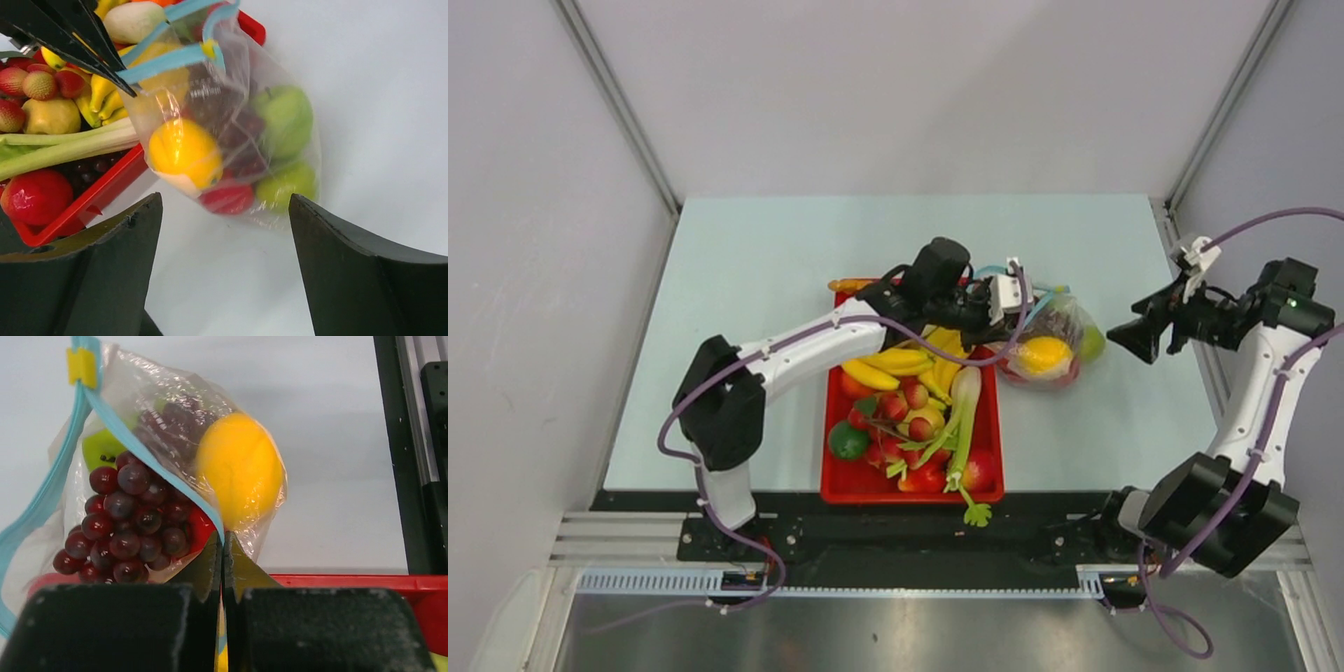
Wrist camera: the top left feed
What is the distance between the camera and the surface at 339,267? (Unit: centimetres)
8.6 centimetres.
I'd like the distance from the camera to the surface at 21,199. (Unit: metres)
0.327 metres.
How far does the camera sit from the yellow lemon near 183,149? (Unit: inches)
9.9 inches.
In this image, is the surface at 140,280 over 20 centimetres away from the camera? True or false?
False.
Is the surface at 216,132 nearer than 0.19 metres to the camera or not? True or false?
False.
